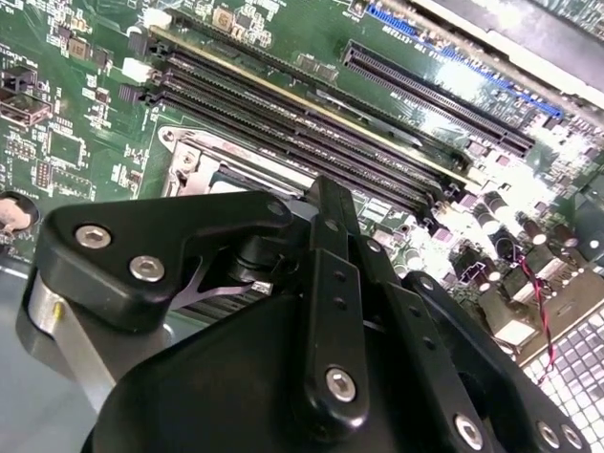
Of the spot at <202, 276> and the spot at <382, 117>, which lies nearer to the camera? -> the spot at <202, 276>
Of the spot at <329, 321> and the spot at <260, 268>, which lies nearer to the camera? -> the spot at <329, 321>
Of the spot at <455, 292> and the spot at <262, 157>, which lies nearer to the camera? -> the spot at <262, 157>
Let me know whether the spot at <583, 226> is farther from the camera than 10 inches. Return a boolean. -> false
